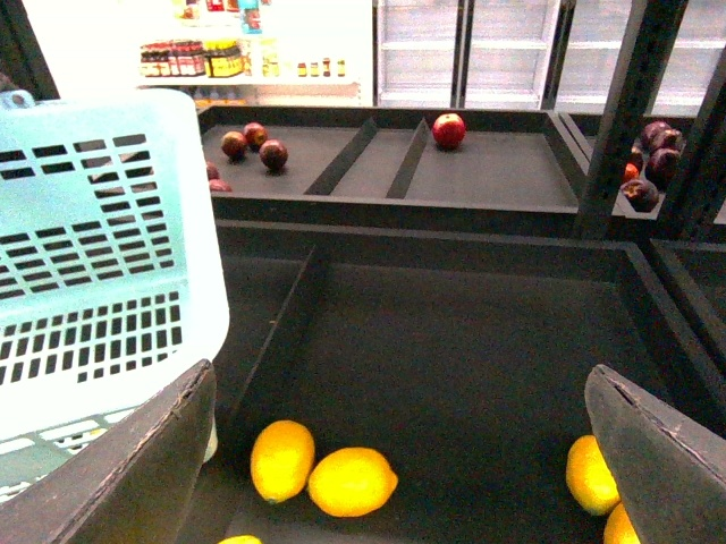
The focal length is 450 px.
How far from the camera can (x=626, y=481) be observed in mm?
87

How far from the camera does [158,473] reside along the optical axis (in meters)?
0.076

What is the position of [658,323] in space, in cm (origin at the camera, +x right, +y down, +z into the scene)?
(43.5, 6.8, 66.0)

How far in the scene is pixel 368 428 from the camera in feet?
1.846

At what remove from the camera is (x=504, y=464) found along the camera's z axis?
0.518m

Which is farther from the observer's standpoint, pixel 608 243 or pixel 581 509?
pixel 608 243

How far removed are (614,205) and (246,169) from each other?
885 mm

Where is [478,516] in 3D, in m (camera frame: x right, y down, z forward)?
(0.119, 0.247, 0.464)

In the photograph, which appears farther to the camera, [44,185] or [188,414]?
[44,185]

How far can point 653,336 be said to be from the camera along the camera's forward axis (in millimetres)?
667

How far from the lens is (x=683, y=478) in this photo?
0.241 feet

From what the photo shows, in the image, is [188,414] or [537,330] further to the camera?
[537,330]

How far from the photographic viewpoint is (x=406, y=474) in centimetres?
50.9

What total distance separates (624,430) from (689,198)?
2.800 ft

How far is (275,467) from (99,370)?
198mm

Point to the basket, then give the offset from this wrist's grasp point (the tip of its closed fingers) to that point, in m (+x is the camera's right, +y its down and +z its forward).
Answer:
(103,261), offset (-0.256, -0.038, 0.329)

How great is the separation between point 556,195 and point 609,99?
34.8 centimetres

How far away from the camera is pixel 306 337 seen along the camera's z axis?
71.6 cm
